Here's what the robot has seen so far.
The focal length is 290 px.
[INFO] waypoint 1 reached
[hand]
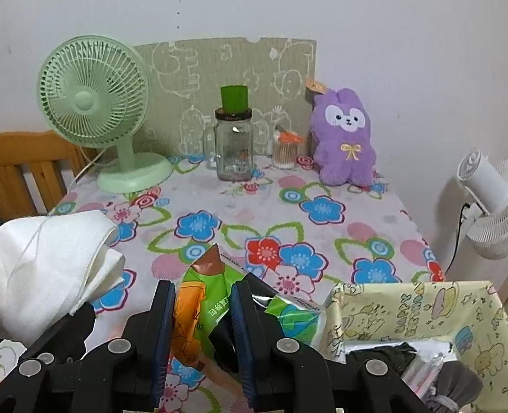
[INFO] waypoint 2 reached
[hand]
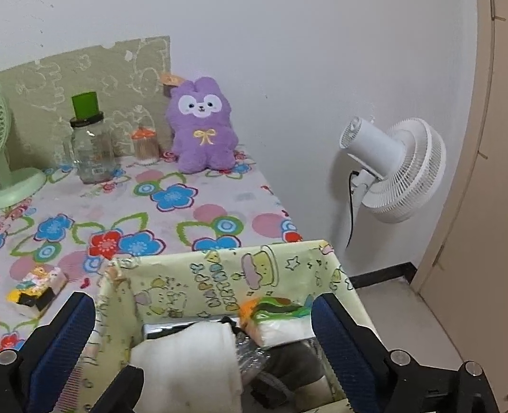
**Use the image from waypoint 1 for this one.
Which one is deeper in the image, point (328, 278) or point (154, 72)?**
point (154, 72)

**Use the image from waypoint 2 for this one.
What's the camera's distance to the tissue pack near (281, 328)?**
20.4 cm

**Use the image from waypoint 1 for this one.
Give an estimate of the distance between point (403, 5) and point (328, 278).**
63.4 cm

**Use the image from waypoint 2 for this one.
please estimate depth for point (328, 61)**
68.7 cm

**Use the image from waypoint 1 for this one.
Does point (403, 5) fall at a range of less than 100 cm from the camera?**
yes

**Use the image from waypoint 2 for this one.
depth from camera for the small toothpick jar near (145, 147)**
59.8 cm

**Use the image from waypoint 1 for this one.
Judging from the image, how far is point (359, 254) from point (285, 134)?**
30.6 cm

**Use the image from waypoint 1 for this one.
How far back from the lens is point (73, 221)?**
11.5 cm

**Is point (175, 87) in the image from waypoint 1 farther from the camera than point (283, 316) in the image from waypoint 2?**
yes

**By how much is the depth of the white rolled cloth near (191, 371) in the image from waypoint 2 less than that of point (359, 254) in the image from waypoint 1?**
24.3 cm

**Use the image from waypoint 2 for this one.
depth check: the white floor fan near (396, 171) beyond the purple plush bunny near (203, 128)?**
yes

